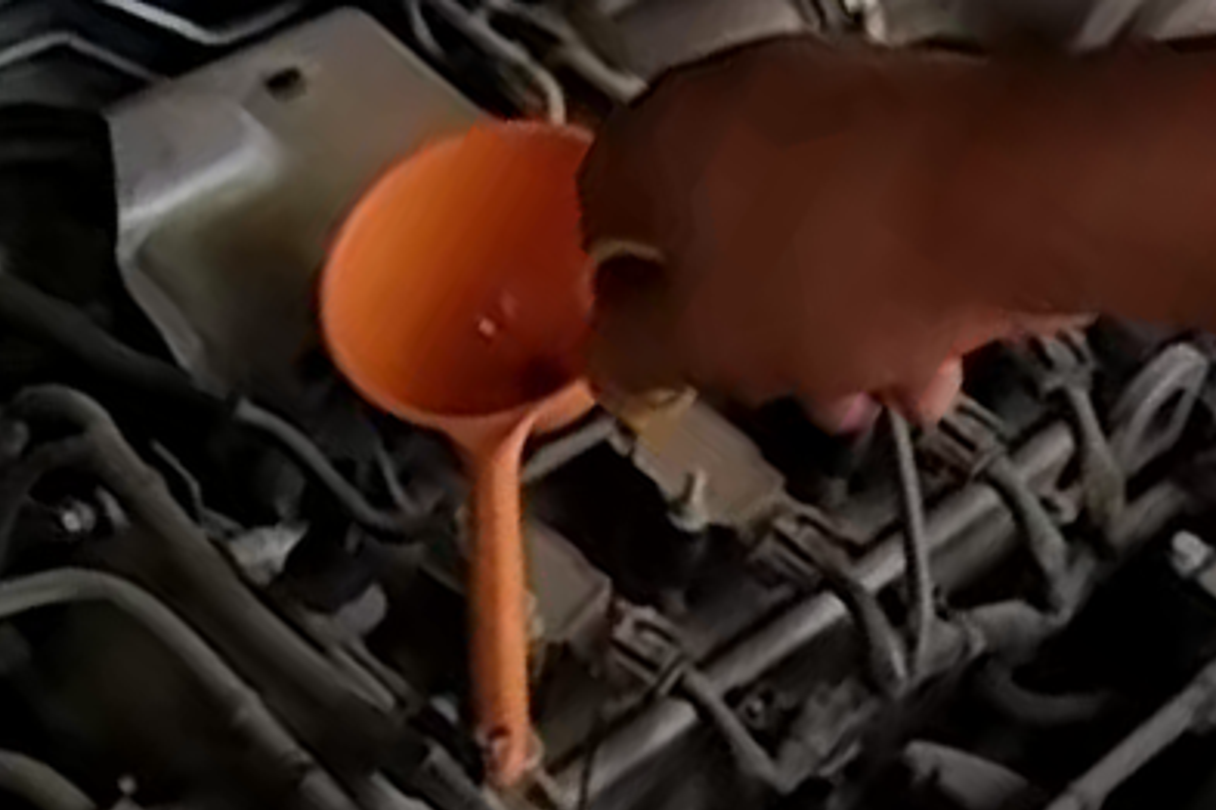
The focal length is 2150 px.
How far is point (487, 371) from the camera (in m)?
0.640
